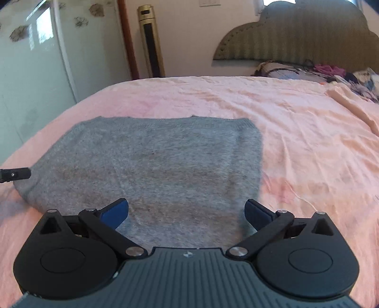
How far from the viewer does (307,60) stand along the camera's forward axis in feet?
3.284

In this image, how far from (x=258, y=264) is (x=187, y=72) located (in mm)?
1541

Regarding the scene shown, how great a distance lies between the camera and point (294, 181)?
18.2 centimetres

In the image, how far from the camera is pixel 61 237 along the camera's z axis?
0.055m

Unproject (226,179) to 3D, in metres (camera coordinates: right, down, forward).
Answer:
(0.045, 0.025, 0.201)

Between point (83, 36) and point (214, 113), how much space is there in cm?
117.0

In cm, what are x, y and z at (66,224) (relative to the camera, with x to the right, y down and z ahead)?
(-5.6, 3.1, 6.4)

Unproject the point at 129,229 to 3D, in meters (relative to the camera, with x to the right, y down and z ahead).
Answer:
(-0.060, 0.073, 0.164)

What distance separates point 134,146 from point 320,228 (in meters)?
0.280

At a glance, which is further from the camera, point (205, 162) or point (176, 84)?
point (176, 84)

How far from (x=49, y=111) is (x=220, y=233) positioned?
1015 millimetres

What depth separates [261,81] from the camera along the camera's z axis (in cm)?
56.5

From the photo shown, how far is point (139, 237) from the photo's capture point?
0.156m

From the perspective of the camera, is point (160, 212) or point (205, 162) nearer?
point (160, 212)

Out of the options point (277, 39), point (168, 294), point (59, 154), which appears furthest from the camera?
point (277, 39)

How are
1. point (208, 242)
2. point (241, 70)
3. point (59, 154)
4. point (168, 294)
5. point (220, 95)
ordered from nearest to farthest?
point (168, 294)
point (208, 242)
point (59, 154)
point (220, 95)
point (241, 70)

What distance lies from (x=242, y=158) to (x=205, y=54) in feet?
4.380

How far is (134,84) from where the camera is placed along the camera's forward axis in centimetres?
69.5

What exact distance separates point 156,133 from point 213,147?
11.3cm

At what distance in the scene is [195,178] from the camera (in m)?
0.212

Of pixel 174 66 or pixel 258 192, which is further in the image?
pixel 174 66

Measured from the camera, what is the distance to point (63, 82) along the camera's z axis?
76.8cm

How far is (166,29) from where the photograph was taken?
1172 mm
